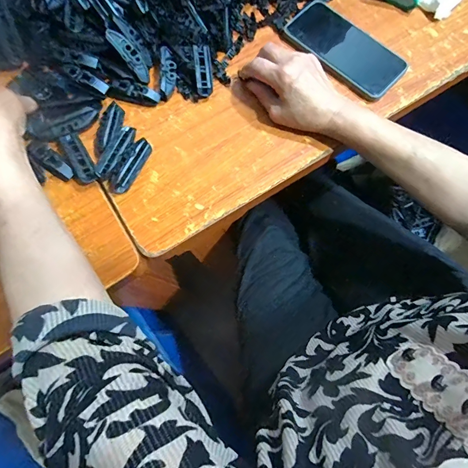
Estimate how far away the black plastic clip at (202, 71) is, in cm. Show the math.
Opposite edges: (201, 45), (205, 98)
Physical span ~ 7.1 cm
Apparent span = sqrt((205 - 201)**2 + (98 - 45)**2) = 53 px
Focal length ~ 350 px
Depth = focal length * physical span / apparent span = 350 * 7.1 / 53 = 46.9 cm
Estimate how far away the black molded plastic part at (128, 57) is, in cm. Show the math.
Opposite edges: (107, 28), (149, 81)
Physical span ~ 8.4 cm
Apparent span = sqrt((149 - 107)**2 + (81 - 28)**2) = 68 px
Depth = focal length * physical span / apparent span = 350 * 8.4 / 68 = 43.2 cm
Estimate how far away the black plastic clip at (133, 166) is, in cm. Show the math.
Opposite edges: (147, 141), (112, 192)
Physical span ~ 7.4 cm
Apparent span = sqrt((147 - 112)**2 + (192 - 141)**2) = 62 px
Depth = focal length * physical span / apparent span = 350 * 7.4 / 62 = 41.8 cm
